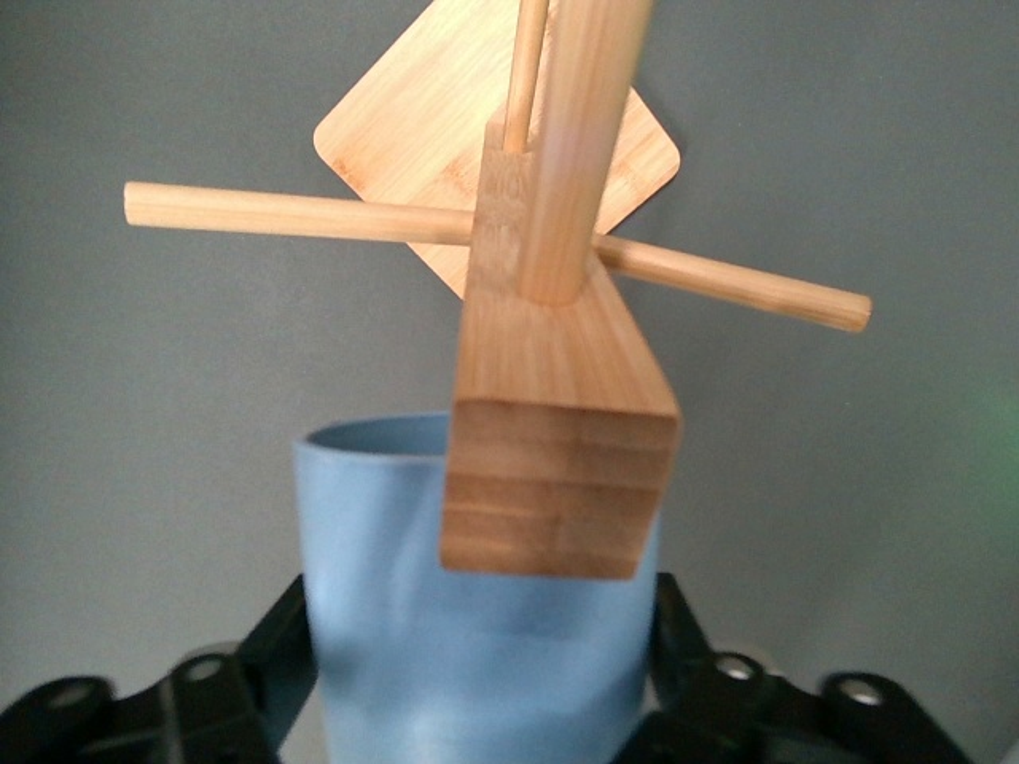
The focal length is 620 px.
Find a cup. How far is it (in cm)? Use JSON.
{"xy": [448, 667], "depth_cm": 11.0}
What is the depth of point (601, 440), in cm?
7.2
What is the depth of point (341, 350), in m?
0.432
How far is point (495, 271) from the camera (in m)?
0.108
